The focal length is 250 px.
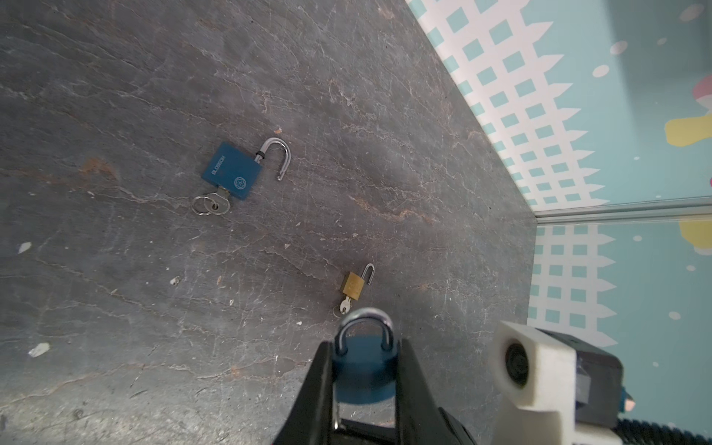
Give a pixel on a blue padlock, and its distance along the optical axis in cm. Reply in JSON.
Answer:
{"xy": [363, 372], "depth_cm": 7.8}

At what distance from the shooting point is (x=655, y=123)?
0.468 m

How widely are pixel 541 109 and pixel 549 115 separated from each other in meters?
0.021

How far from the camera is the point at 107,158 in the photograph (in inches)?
7.06

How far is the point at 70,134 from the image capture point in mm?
169

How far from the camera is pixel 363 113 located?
0.339 metres

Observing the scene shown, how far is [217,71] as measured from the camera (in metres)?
0.229

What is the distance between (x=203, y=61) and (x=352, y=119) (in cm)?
16.6

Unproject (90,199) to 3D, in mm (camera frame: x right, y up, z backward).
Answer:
(-188, 10, -172)

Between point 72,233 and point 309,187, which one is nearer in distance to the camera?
point 72,233

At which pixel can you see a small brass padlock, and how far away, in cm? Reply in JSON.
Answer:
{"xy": [354, 285], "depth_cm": 29.4}

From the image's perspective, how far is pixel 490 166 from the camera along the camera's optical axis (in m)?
0.570

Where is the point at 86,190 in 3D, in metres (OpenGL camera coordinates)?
(-0.190, 0.015, -0.171)

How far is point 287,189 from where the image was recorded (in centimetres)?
26.2

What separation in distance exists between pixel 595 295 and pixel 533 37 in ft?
1.878

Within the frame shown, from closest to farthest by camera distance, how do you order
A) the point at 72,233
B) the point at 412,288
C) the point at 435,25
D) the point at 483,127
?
1. the point at 72,233
2. the point at 412,288
3. the point at 435,25
4. the point at 483,127

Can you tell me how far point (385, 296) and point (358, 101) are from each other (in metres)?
0.247

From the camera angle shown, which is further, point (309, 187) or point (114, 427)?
point (309, 187)

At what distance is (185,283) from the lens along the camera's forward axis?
20.1 centimetres
